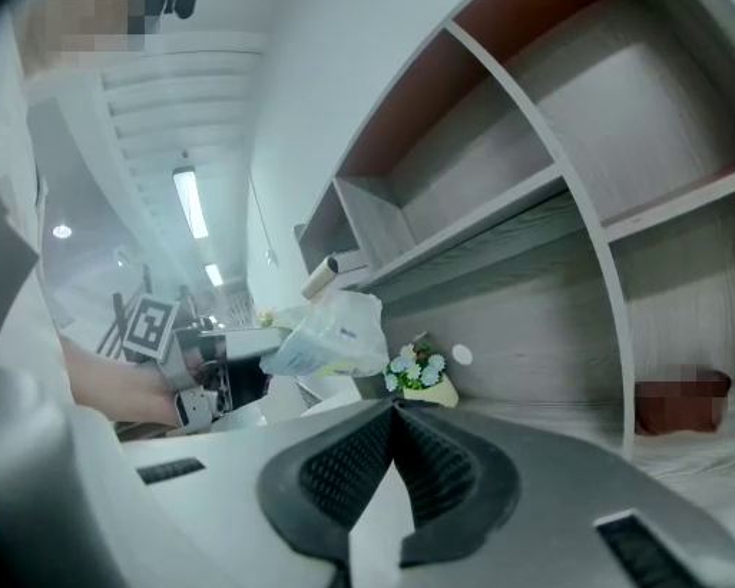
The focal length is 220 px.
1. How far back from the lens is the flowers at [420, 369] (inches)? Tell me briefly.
Maybe 15.8 inches.
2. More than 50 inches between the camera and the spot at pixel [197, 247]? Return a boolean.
True
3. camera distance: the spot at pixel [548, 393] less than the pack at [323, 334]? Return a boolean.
False
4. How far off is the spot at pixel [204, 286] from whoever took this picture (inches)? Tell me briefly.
Around 143.5 inches.
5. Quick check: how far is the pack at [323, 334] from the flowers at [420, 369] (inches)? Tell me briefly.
I'd say 11.4 inches.
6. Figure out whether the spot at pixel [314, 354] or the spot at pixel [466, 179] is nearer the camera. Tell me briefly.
It's the spot at pixel [314, 354].
